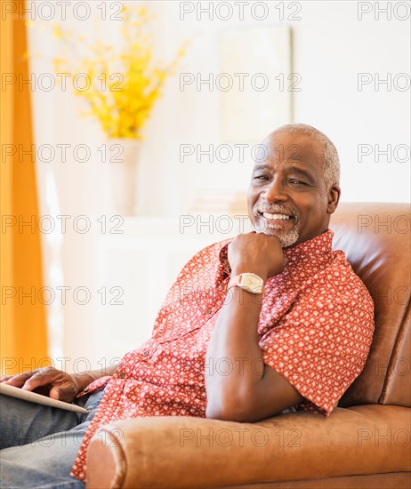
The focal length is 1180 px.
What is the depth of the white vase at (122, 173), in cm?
372.1
